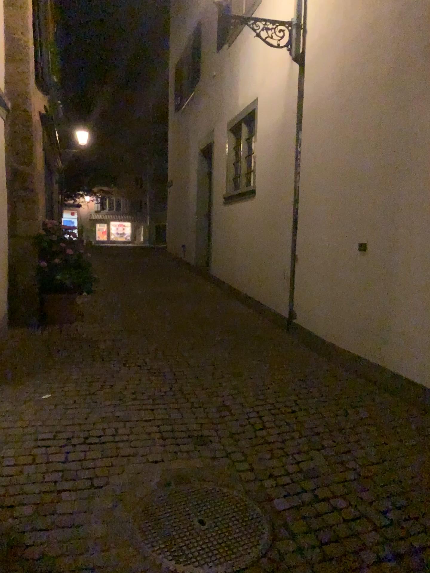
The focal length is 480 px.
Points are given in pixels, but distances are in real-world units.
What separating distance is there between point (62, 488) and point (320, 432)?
177 centimetres

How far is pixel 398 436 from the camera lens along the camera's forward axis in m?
3.28

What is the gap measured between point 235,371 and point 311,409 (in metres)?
1.07

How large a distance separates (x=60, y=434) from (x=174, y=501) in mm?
1053

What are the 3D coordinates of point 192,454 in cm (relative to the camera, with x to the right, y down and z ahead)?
(-14, 114, 311)

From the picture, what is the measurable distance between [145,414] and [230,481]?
3.44 feet

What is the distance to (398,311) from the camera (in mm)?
3986

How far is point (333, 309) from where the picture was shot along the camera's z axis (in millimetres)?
4852

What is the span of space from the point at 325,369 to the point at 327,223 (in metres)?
1.47

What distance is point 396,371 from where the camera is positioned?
13.2 feet

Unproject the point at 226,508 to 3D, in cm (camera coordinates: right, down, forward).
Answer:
(7, 124, 259)

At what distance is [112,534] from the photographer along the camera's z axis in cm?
232

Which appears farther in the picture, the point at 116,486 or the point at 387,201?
the point at 387,201

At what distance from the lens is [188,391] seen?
4.16 meters

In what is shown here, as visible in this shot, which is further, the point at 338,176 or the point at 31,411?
the point at 338,176

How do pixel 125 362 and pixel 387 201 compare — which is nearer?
pixel 387 201

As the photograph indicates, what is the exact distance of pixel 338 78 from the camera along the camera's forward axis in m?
4.66

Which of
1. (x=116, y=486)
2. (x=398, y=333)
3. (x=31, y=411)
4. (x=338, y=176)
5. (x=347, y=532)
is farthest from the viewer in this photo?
(x=338, y=176)

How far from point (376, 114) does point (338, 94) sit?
0.58 meters

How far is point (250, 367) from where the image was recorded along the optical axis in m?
4.77

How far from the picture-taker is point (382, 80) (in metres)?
4.17

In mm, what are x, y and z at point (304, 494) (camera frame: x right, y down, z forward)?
(514, 1219, 2711)

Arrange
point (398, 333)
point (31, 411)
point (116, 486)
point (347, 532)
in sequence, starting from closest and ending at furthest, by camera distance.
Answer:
point (347, 532) → point (116, 486) → point (31, 411) → point (398, 333)
